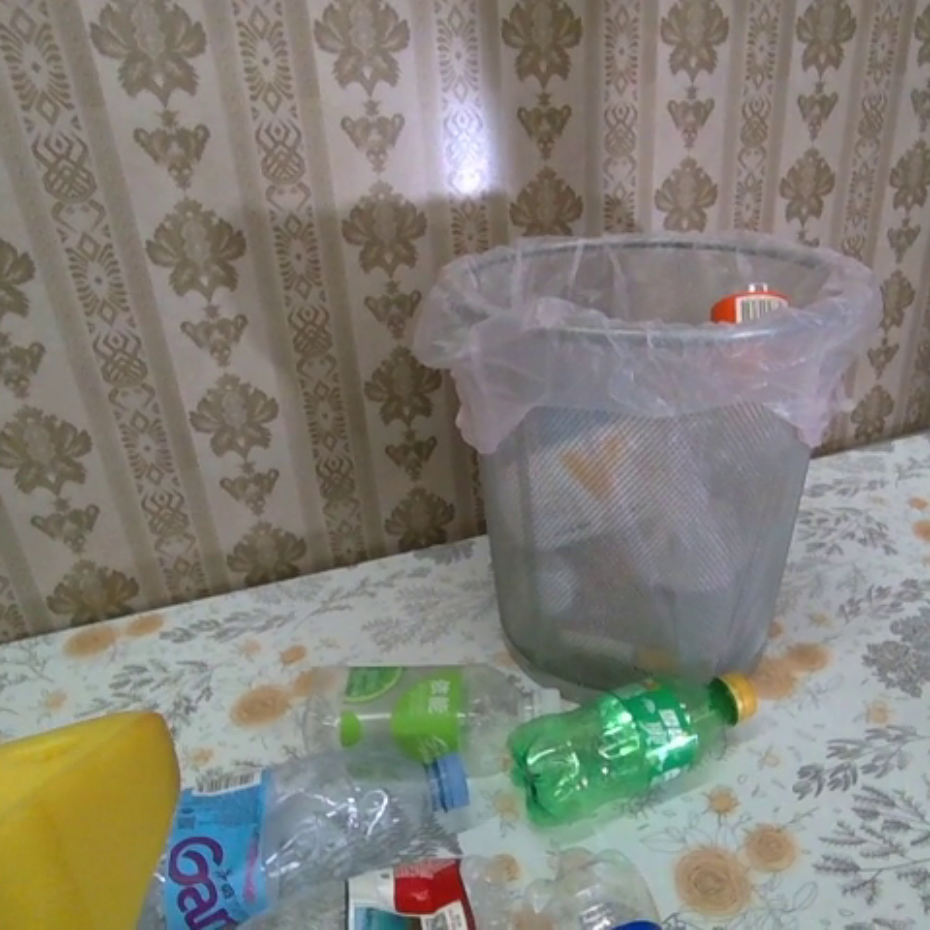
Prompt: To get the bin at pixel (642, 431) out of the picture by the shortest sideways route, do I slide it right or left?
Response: Right

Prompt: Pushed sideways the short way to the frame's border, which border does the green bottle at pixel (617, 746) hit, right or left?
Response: Right

